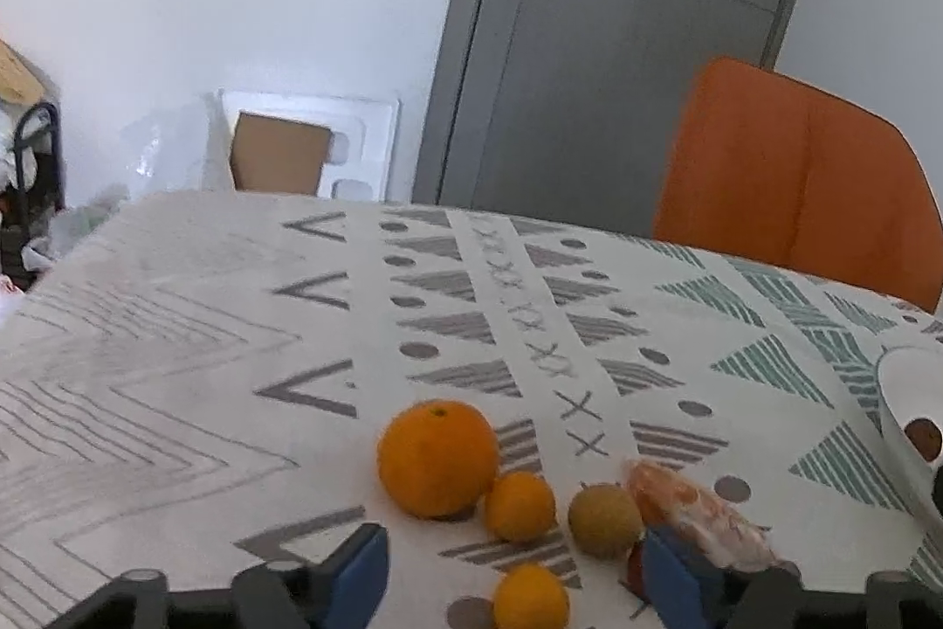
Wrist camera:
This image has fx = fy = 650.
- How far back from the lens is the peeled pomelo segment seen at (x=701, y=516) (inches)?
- 9.2 inches
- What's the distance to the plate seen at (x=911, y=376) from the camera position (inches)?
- 14.0 inches
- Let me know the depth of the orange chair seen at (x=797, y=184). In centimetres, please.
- 77.3 centimetres
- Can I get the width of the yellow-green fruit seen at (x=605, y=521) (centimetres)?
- 2.7 centimetres
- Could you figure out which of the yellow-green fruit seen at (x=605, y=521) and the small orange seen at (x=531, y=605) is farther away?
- The yellow-green fruit
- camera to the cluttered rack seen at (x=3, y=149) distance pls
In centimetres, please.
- 110.5 centimetres
